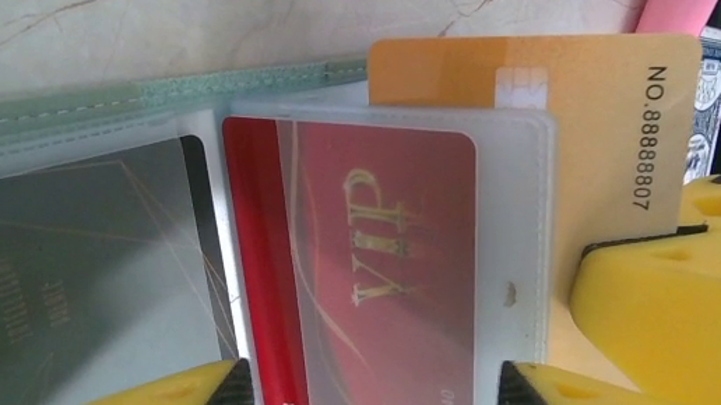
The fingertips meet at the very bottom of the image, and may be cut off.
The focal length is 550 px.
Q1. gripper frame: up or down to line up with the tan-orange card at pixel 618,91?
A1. Up

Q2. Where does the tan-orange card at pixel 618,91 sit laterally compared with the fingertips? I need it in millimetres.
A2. 39 millimetres right

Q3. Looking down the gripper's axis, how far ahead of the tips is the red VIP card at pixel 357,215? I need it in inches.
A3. 0.9 inches

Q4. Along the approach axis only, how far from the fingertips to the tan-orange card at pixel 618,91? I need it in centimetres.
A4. 1.8 centimetres

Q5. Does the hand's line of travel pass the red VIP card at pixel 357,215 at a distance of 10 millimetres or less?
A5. No

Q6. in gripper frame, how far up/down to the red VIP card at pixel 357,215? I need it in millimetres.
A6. 22 millimetres up

